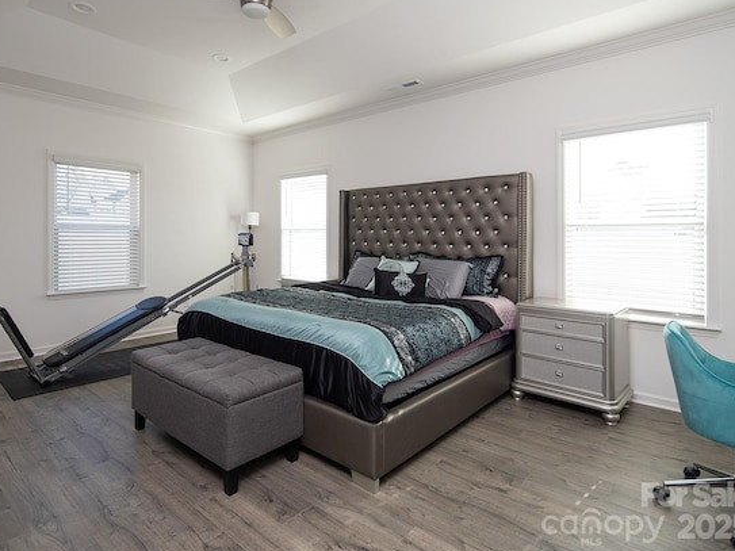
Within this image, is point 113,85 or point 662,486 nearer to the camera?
point 662,486

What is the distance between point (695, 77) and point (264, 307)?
349 cm

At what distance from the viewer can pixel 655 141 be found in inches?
136

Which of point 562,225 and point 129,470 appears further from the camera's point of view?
point 562,225

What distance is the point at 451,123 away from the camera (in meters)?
4.51

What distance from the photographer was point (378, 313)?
3.07m

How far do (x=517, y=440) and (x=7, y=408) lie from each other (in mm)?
3716

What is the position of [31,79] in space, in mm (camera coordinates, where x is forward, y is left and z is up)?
(4120, 3251, 1900)

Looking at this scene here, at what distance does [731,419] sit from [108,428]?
3529mm

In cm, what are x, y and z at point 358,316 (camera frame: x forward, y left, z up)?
(294, 7, -27)

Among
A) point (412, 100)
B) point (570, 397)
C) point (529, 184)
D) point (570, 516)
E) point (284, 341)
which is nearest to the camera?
point (570, 516)

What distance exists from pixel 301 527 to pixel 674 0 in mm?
3832

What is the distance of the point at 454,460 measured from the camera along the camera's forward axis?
8.64 ft

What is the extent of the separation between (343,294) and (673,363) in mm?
2484

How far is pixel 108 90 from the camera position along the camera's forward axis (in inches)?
176

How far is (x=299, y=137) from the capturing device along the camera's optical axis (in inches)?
235

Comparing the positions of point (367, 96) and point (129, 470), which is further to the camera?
point (367, 96)

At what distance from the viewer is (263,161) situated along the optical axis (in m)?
6.53

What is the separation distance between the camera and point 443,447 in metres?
2.80

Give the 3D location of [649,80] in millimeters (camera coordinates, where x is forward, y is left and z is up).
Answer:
(3417, -2111, 1468)

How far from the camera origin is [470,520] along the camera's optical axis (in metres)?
2.08

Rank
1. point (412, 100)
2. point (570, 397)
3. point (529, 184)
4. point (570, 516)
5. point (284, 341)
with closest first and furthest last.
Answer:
1. point (570, 516)
2. point (284, 341)
3. point (570, 397)
4. point (529, 184)
5. point (412, 100)

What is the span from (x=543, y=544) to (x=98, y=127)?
18.6 feet
